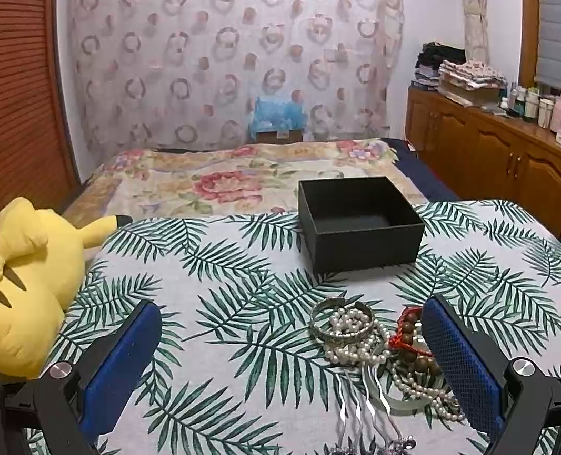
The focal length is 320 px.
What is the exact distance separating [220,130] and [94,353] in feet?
7.238

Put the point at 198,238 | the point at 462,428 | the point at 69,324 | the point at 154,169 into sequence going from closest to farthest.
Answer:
the point at 462,428, the point at 69,324, the point at 198,238, the point at 154,169

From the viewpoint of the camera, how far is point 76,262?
0.608 meters

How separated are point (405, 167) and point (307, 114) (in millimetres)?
1020

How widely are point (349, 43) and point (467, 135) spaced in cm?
99.7

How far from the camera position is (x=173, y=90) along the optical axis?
1934 mm

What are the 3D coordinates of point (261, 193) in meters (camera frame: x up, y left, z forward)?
(0.121, 0.067, 1.155)

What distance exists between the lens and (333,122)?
2182 millimetres

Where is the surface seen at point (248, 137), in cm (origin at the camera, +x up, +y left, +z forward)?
(62.1, 22.6, 217.3)

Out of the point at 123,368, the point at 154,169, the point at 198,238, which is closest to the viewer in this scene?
the point at 123,368

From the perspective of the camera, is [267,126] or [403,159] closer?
[403,159]

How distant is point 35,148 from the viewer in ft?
2.943

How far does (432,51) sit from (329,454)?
2349 mm

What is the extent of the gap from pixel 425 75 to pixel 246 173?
1.572 metres

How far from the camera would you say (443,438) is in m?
0.189

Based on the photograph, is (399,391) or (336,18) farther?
(336,18)

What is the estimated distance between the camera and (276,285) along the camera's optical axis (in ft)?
1.147

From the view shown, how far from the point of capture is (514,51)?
141.1 centimetres

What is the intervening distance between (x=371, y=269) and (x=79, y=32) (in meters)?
2.364

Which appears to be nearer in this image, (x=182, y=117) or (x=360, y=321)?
(x=360, y=321)

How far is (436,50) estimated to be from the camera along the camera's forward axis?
1.787 meters

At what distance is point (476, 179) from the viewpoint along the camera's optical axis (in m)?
1.550

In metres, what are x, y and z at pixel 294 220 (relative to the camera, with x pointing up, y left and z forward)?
(0.010, -0.020, 0.457)
